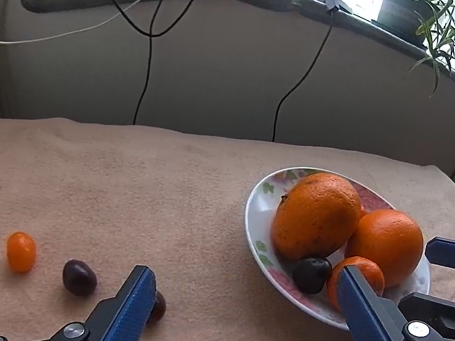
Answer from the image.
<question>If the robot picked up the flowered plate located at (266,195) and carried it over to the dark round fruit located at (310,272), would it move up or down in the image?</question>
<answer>down</answer>
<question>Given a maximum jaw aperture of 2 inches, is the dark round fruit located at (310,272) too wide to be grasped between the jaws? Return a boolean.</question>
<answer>false</answer>
